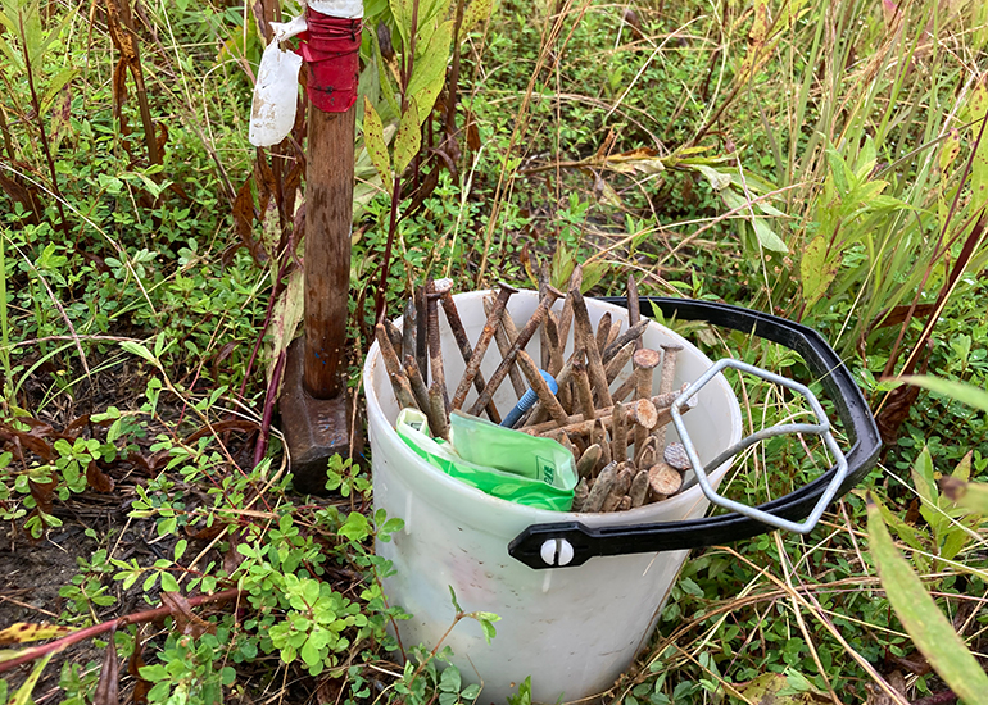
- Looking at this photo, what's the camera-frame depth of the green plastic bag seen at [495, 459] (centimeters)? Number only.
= 67.6
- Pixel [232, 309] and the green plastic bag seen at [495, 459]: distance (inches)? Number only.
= 17.4
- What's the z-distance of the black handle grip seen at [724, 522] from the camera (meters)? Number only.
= 0.617
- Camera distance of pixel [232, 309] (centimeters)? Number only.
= 100.4
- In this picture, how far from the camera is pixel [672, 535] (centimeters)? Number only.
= 61.9
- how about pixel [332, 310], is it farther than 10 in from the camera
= yes
